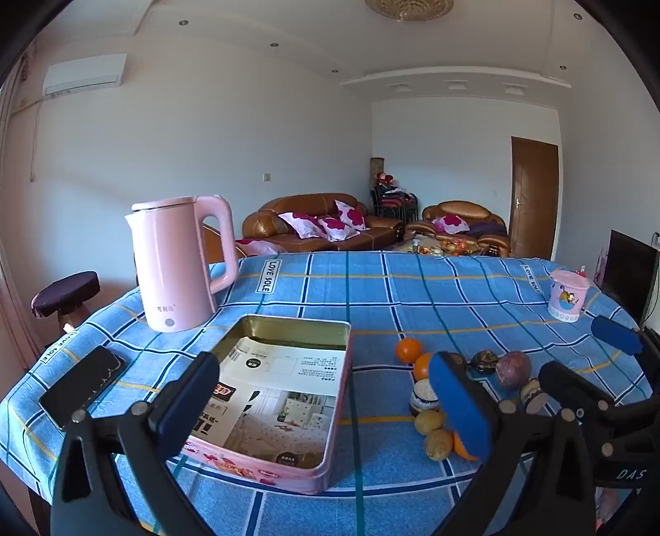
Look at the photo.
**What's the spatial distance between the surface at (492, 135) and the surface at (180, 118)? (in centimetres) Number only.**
437.1

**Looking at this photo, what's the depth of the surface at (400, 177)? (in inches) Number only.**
162.6

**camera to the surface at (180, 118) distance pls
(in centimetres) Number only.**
170.7

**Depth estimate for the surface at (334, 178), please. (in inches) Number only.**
141.5

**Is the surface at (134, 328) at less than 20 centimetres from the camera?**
no

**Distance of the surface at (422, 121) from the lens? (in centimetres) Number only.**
354.6

